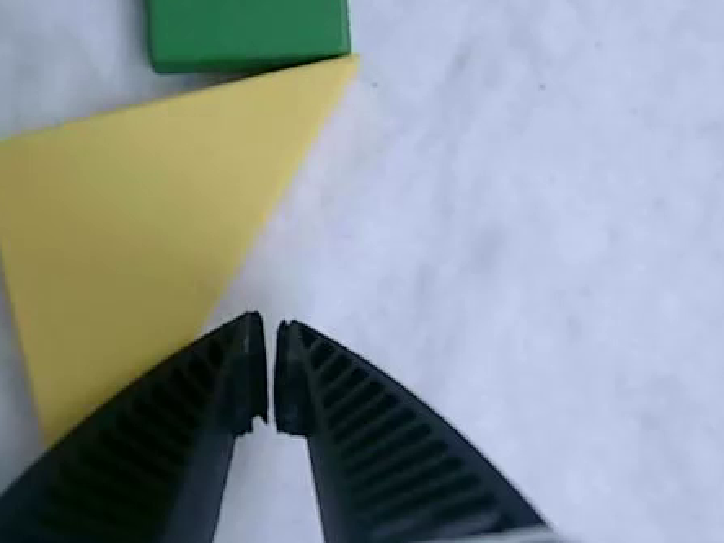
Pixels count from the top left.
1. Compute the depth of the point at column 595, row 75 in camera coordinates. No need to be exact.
15 centimetres.
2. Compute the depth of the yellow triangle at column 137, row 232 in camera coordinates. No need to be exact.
13 centimetres.
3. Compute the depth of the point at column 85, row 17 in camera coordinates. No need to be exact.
14 centimetres.
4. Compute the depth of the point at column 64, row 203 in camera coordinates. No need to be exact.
13 centimetres.
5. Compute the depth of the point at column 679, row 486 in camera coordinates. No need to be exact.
15 centimetres.
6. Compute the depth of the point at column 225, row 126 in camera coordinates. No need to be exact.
13 centimetres.
